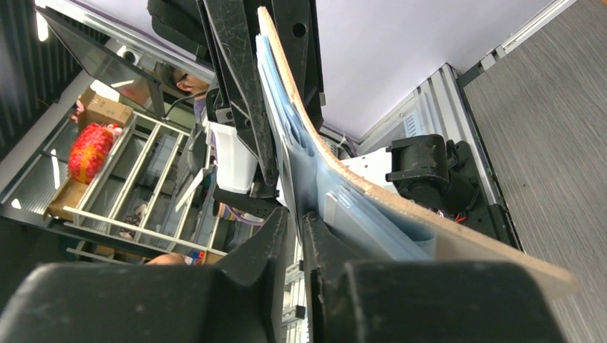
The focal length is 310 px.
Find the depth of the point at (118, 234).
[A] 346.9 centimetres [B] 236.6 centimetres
A
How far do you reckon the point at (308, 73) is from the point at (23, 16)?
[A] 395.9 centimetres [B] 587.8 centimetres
A
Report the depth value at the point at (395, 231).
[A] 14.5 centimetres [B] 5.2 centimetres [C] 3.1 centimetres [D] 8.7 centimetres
D
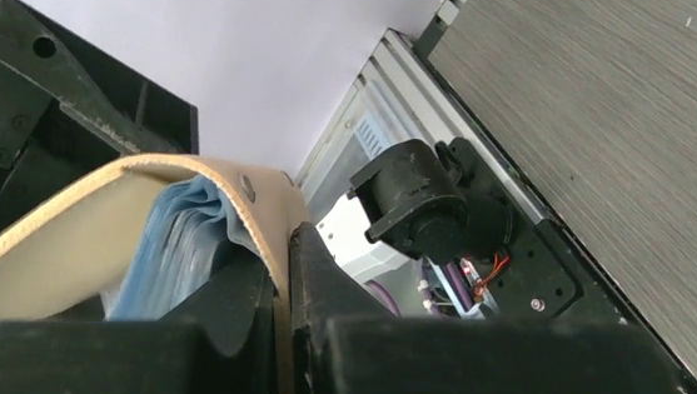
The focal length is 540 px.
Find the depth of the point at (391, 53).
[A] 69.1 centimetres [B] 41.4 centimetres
A
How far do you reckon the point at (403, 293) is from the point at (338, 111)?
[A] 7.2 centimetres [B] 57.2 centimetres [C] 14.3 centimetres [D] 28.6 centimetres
D
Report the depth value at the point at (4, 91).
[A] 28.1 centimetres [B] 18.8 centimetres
B
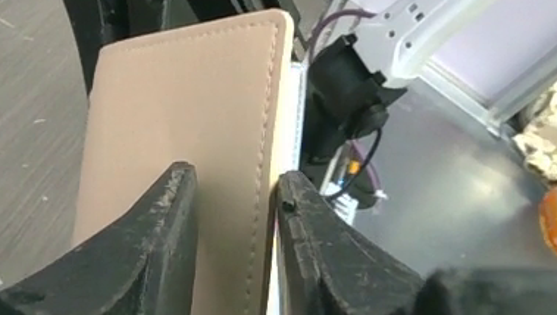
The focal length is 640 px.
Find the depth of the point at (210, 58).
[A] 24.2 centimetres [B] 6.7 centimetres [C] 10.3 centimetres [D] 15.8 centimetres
D
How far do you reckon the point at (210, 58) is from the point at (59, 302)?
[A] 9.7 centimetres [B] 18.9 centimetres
A
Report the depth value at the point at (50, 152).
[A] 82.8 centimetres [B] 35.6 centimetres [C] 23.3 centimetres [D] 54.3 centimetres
D
